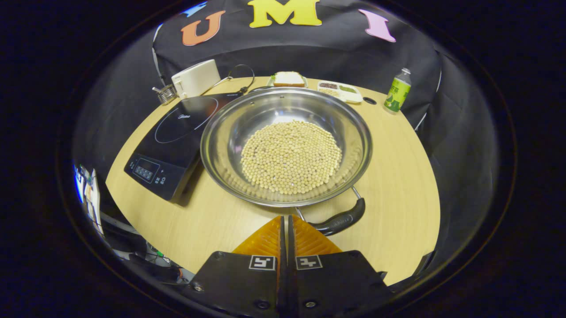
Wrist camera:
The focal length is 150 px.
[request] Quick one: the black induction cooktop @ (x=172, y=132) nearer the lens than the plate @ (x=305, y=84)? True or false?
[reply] True
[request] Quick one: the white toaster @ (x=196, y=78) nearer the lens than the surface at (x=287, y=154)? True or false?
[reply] False
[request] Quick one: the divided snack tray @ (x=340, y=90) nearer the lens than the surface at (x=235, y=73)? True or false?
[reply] True
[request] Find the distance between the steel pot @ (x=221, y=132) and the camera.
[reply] 0.246 m
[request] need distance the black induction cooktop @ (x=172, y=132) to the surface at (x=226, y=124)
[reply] 0.153 m
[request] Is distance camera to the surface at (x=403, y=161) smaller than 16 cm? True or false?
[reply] False
